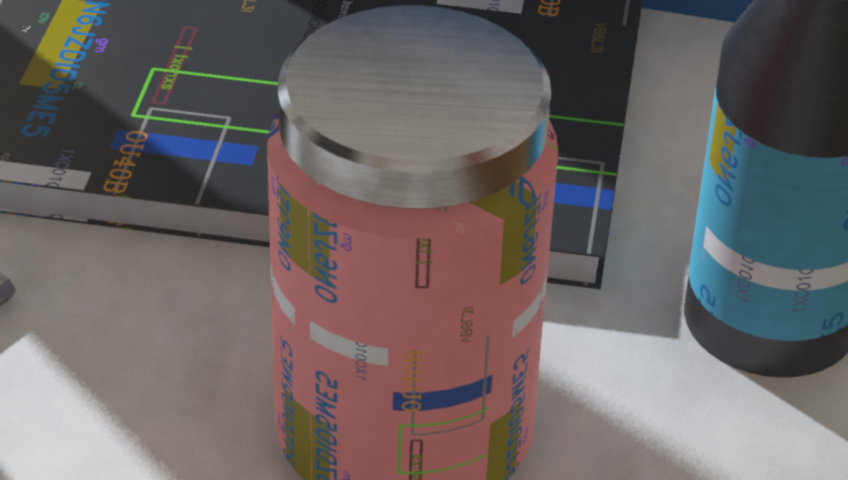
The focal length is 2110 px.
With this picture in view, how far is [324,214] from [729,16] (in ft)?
0.95

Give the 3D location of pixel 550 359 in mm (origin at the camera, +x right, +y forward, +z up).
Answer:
(37, 619, -35)

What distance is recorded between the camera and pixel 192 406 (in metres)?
0.60

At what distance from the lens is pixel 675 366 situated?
0.62m

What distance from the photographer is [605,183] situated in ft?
2.17

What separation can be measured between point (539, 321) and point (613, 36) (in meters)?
0.19

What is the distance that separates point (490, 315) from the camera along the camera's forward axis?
52.5cm

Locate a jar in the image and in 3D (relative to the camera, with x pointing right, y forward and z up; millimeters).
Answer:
(409,246), at (-3, 502, -2)

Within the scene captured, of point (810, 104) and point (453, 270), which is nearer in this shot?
point (453, 270)

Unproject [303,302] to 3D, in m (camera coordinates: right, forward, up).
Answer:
(-0.030, 0.529, -0.016)

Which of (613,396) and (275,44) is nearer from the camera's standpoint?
(613,396)

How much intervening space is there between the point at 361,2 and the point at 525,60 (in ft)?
0.72

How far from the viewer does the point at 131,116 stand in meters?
0.68

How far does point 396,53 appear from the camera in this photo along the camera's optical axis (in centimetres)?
52.2

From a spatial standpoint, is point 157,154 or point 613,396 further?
point 157,154

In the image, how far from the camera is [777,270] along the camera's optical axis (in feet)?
1.94

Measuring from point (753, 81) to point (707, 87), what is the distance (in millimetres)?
163

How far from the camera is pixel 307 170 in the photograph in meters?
0.51
